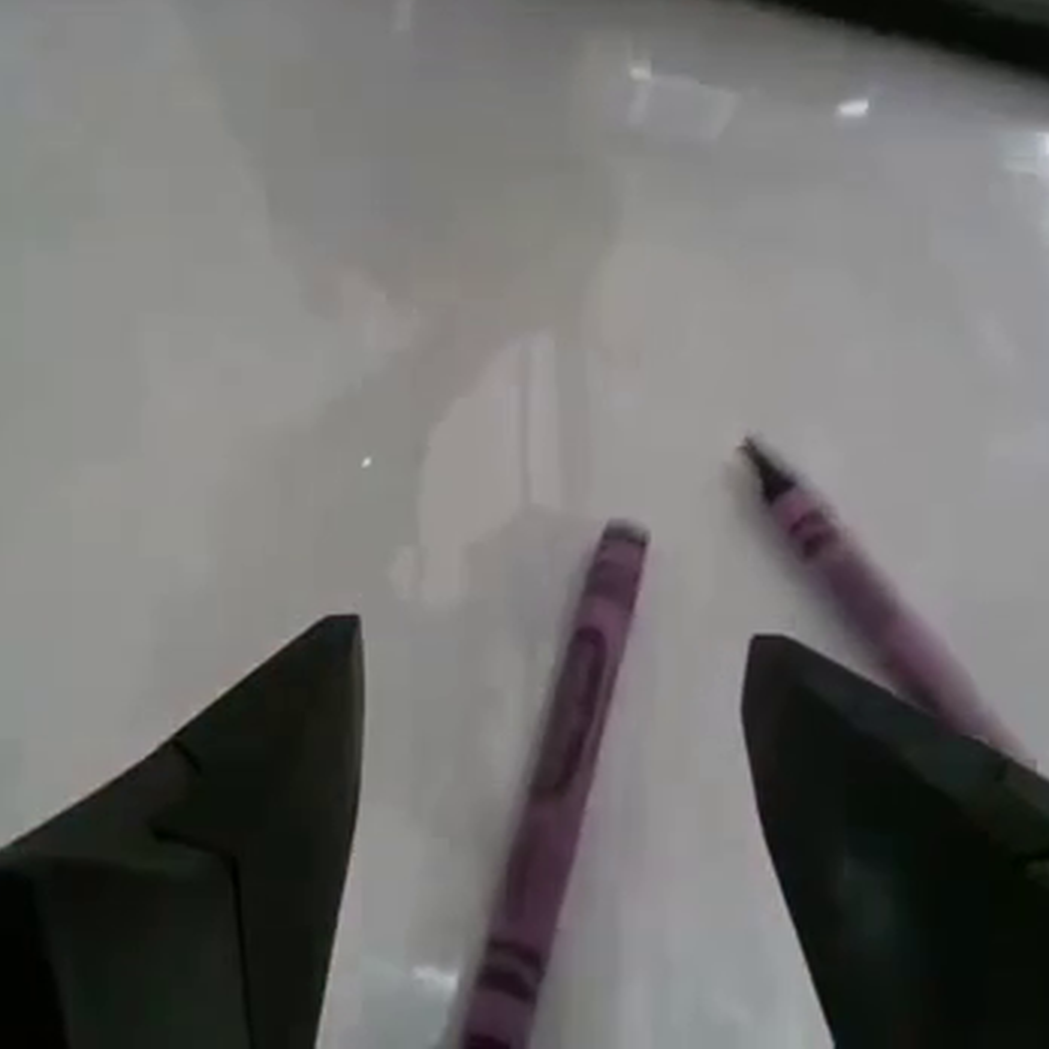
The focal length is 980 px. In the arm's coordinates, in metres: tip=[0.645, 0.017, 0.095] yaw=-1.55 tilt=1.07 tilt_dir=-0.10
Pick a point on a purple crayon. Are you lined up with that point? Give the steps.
Purple crayon: pixel (501, 1005)
Going straight down, the gripper lands at: (468, 827)
Gap right in the picture: about 0.005 m
Gap up in the picture: about -0.023 m
Picture right, in the arm's axes = (cos(yaw), sin(yaw)) = (cos(-1.55), sin(-1.55)) = (0.021, -1.000)
Picture up, in the arm's axes = (-sin(yaw), cos(yaw)) = (1.000, 0.021)
Move = gap right * picture right + gap up * picture up = 0.005 * (0.021, -1.000) + (-0.023) * (1.000, 0.021) = (-0.023, -0.005) m
Goal = tip + move = (0.645, 0.017) + (-0.023, -0.005) = (0.622, 0.012) m
Distance to move = sqrt((-0.023)^2 + (-0.005)^2) = 0.024 m
Lined up (within 0.02 m)? 0.024 >= 0.02, so no
